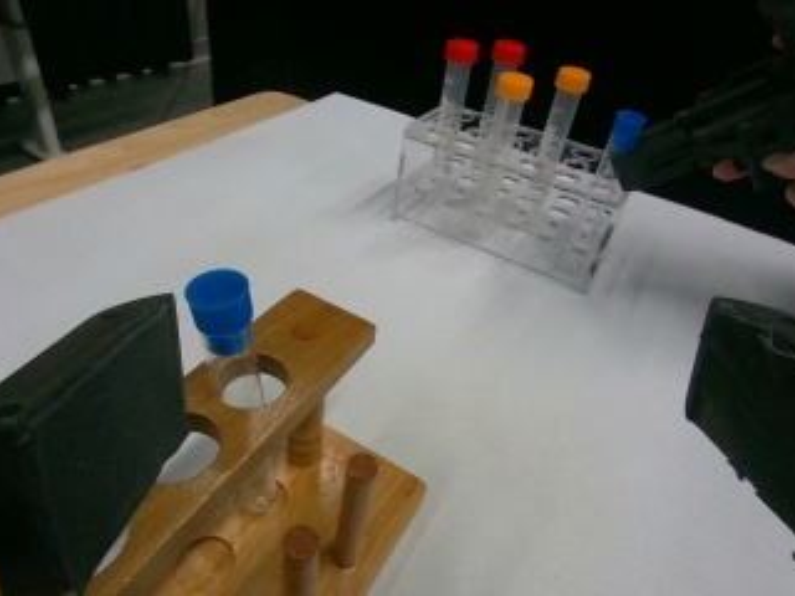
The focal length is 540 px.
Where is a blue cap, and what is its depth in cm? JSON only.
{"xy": [219, 289], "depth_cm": 14.0}
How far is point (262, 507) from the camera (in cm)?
20.4
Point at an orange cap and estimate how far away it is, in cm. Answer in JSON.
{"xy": [572, 78], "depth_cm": 35.9}
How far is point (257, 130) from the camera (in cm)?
52.3
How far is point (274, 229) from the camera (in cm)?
38.7
